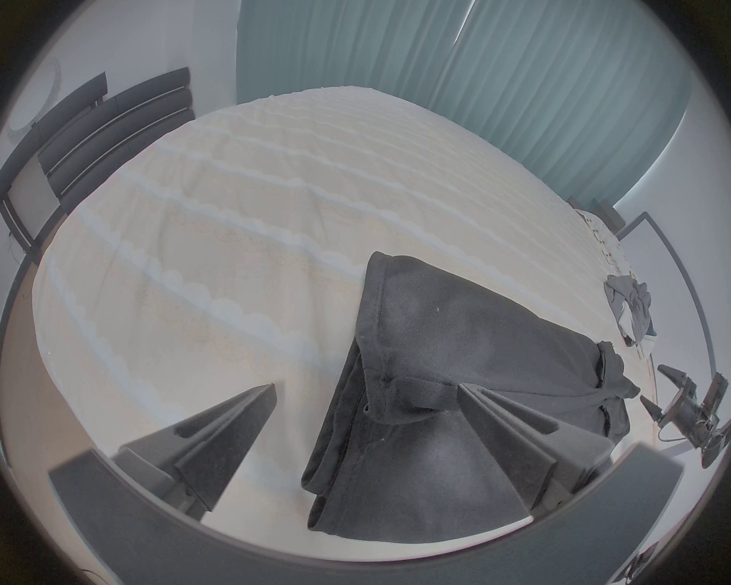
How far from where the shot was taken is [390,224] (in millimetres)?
198

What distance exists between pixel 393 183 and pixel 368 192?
5.3 centimetres

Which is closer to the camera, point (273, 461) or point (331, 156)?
point (273, 461)

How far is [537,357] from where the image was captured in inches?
5.77

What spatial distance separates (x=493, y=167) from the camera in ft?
1.582

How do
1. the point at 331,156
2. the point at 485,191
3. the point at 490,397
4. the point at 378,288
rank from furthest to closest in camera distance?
1. the point at 485,191
2. the point at 331,156
3. the point at 378,288
4. the point at 490,397

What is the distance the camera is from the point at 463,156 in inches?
16.72

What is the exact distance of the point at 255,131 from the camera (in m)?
0.234

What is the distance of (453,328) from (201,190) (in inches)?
10.78

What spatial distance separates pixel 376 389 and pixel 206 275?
14.1 centimetres

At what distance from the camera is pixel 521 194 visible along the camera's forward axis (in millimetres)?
436

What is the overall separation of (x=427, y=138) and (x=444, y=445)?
597 mm

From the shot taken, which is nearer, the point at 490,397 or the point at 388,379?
the point at 490,397

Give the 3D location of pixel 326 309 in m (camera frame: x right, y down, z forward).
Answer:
(-0.027, 0.012, 0.139)

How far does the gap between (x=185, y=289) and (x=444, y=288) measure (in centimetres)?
19.5

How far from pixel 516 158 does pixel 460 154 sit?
1160mm

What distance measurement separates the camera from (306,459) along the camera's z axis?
86mm

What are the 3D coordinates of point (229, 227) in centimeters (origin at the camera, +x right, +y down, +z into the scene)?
(-11.9, -5.8, 15.0)

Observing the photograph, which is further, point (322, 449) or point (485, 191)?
point (485, 191)

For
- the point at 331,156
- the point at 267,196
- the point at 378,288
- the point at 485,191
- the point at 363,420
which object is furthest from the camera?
the point at 485,191

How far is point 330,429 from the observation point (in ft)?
0.324

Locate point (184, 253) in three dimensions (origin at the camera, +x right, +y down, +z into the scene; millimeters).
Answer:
(-143, -31, 122)

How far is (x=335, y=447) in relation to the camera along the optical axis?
9.0cm
